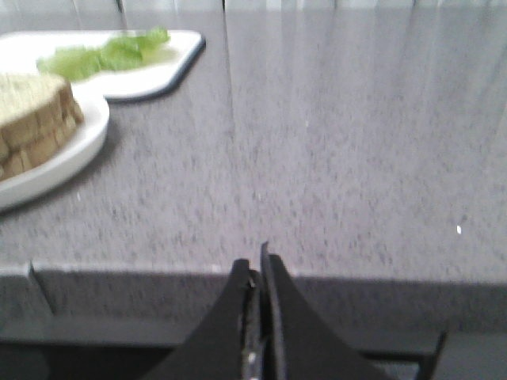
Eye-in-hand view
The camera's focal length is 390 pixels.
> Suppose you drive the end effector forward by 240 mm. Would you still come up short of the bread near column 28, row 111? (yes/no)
No
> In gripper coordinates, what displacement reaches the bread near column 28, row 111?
0.153 m left, 0.022 m up, 0.163 m forward
